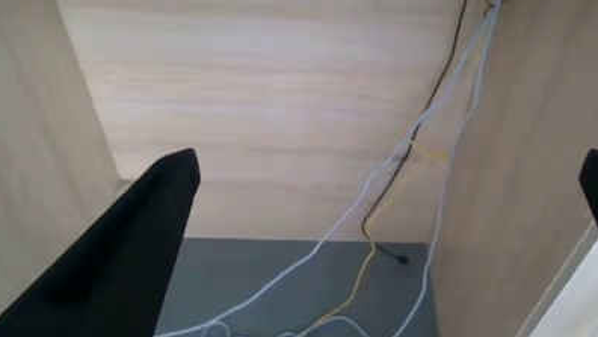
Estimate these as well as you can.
Say how much deeper the point at x=290, y=280 sits than the point at x=64, y=234. Roughly is fine.

Around 286 mm, I think.

From where this photo was taken, how far away is the point at x=76, y=209? Roughly is fine.

Roughly 1007 mm from the viewpoint.

Distance of the point at x=462, y=150 from the lens? Roughly is fine.

Roughly 1013 mm.

At what distance from the camera does the point at x=242, y=189 appear? Roughly is fine.

The camera is 1214 mm from the point at x=242, y=189.

the depth at the point at x=289, y=318? Roughly is fine.

I'd estimate 1193 mm.

